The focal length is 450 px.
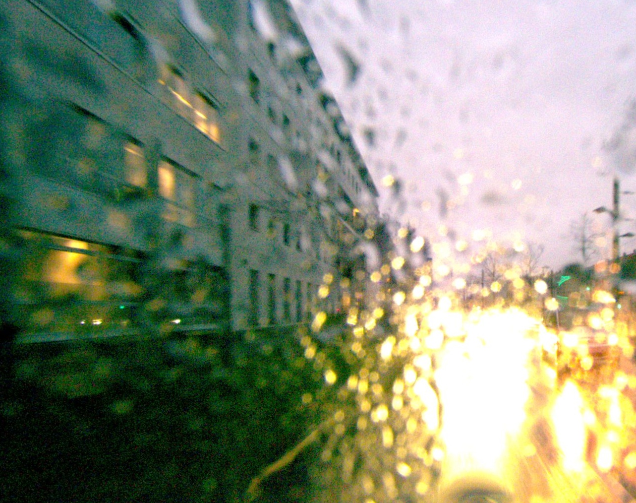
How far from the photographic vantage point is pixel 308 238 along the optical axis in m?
35.7

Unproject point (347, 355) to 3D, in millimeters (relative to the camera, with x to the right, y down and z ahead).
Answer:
(903, 3088, 13439)

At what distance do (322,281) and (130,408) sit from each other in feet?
109

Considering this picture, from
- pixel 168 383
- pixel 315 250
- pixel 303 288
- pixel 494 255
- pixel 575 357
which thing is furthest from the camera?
pixel 494 255

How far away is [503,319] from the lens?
31.1m

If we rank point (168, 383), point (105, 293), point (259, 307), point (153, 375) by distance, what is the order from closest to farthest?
point (168, 383), point (153, 375), point (105, 293), point (259, 307)

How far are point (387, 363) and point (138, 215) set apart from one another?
9616 millimetres

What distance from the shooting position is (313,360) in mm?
11945

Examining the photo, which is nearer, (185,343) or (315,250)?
(185,343)

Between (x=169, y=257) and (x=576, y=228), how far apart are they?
70.2 ft

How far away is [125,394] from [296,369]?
367 cm

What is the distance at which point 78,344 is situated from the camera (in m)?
14.5

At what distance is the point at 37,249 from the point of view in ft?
44.7

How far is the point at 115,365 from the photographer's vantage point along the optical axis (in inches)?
433

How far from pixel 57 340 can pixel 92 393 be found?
7.08 m

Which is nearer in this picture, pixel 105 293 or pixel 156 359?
pixel 156 359

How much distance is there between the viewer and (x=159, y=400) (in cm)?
701

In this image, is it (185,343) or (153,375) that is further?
(185,343)

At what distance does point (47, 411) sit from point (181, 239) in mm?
13258

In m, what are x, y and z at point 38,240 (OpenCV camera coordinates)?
(-6.58, -0.11, 13.76)

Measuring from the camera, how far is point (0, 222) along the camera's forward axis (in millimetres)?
12163

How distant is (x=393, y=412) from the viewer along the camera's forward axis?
24.1ft

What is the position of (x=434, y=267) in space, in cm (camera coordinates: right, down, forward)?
(750, 89, 2840)
